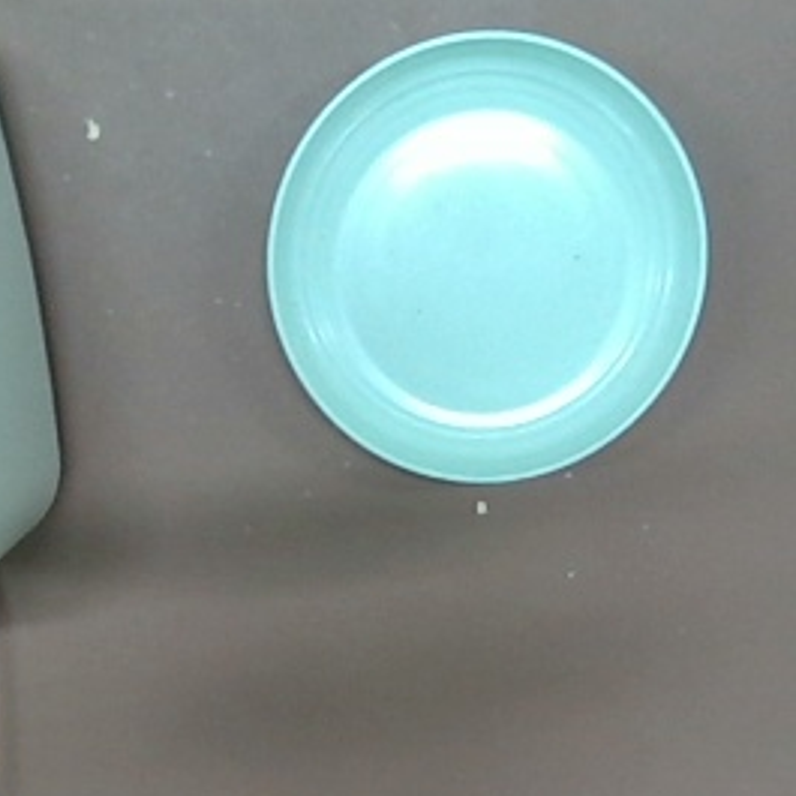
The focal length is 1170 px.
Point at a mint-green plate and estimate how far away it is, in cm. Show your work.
Position in the image: (485, 232)
Edges: (486, 34), (486, 482)
Size in pixels = 482 - 34 = 448 px
Real size: about 19.9 cm
Depth = focal length * real size / size in pixels = 1170 * 19.9 / 448 = 52.0 cm
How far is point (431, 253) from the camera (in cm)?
54.1
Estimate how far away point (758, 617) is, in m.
0.60
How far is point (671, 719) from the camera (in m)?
0.61
